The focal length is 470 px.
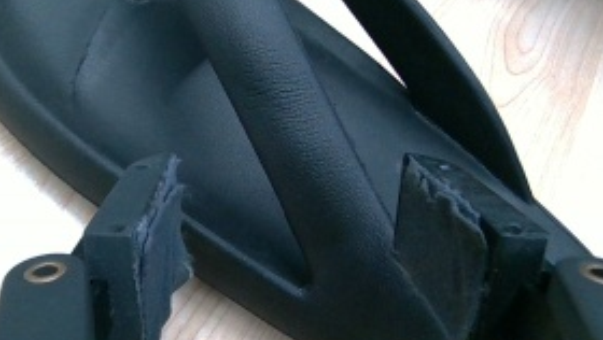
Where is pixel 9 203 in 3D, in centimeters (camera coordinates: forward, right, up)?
(13.3, -8.9, -1.0)

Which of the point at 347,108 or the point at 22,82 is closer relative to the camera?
the point at 22,82

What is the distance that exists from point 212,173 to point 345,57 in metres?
0.082

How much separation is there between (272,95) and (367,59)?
94 mm

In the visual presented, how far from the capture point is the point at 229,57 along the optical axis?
10.8cm

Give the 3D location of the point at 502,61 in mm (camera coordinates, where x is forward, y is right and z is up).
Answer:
(266, 106, 58)

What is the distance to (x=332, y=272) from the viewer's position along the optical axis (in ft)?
0.423

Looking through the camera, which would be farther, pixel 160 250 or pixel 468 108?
pixel 468 108

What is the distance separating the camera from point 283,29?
0.114 m

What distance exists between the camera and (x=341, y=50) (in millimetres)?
195

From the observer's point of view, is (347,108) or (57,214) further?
(347,108)

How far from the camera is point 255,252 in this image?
0.463 ft

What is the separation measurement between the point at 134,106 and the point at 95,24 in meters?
0.038

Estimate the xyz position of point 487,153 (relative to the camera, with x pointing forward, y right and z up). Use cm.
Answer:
(19.6, 7.3, 0.6)

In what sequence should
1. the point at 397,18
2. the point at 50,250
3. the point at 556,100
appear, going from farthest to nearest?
the point at 556,100 > the point at 397,18 > the point at 50,250

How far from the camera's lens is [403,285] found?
11.8cm

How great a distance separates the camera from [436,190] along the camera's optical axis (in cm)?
9.2

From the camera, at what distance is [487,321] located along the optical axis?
0.263 ft

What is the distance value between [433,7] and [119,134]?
0.631ft

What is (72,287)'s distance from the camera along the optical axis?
0.205ft

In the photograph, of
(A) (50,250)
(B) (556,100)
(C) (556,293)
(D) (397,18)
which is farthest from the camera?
(B) (556,100)

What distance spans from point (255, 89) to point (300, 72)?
1.2 cm
